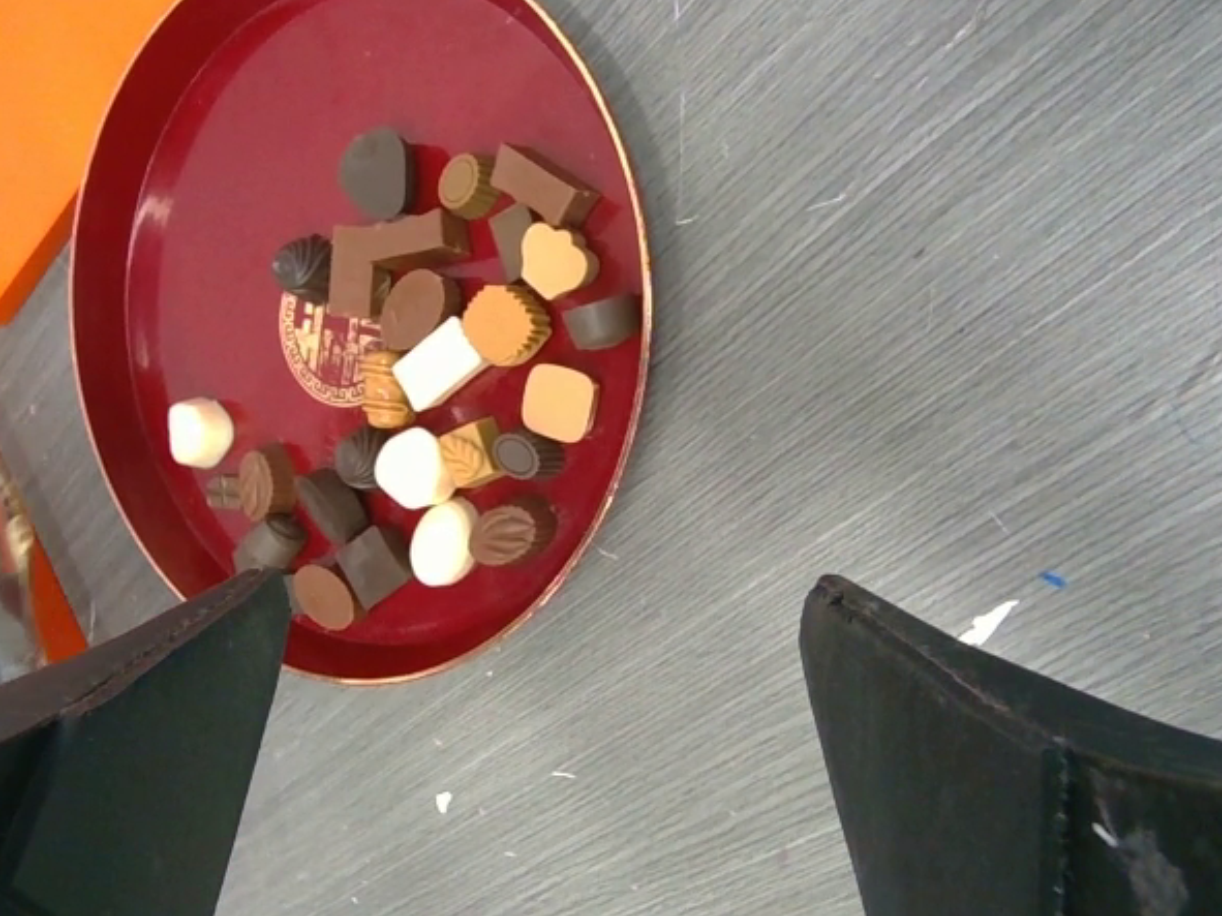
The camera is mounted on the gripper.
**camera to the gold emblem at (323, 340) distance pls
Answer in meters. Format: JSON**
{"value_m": 0.387}

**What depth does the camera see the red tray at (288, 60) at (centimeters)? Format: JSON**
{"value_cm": 38.1}

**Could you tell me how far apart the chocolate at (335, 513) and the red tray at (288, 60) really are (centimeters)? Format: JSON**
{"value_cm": 19.5}

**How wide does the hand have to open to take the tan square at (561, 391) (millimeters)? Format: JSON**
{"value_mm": 28}

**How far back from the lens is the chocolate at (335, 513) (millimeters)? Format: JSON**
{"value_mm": 374}

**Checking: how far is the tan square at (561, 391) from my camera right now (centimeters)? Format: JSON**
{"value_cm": 32.6}

